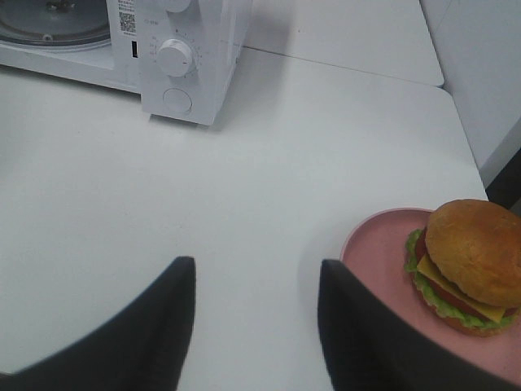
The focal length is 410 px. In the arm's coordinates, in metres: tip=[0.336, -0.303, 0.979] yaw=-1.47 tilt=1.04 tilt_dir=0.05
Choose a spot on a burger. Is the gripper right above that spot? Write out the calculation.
Burger: pixel (472, 264)
Spot straight below the gripper: below the image
Error right in the image ≈ 0.205 m
Error up in the image ≈ 0.112 m
Image right, in the arm's axes = (cos(yaw), sin(yaw)) = (cos(-1.47), sin(-1.47)) = (0.101, -0.995)
Image up, in the arm's axes = (-sin(yaw), cos(yaw)) = (0.995, 0.101)
Move = error right × image right + error up × image up = 0.205 × (0.101, -0.995) + 0.112 × (0.995, 0.101) = (0.132, -0.193) m
Target = tip + move = (0.336, -0.303) + (0.132, -0.193) = (0.468, -0.496) m
Length of the move = √(0.132² + (-0.193)²) = 0.234 m
Lined up (within 0.02 m)? 0.234 ≥ 0.02, so no
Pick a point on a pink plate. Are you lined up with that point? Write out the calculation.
Pink plate: pixel (376, 245)
Spot straight below the gripper: below the image
Error right in the image ≈ 0.151 m
Error up in the image ≈ 0.164 m
Image right, in the arm's axes = (cos(yaw), sin(yaw)) = (cos(-1.47), sin(-1.47)) = (0.101, -0.995)
Image up, in the arm's axes = (-sin(yaw), cos(yaw)) = (0.995, 0.101)
Move = error right × image right + error up × image up = 0.151 × (0.101, -0.995) + 0.164 × (0.995, 0.101) = (0.178, -0.134) m
Target = tip + move = (0.336, -0.303) + (0.178, -0.134) = (0.514, -0.437) m
Length of the move = √(0.178² + (-0.134)²) = 0.223 m
Lined up (within 0.02 m)? 0.223 ≥ 0.02, so no
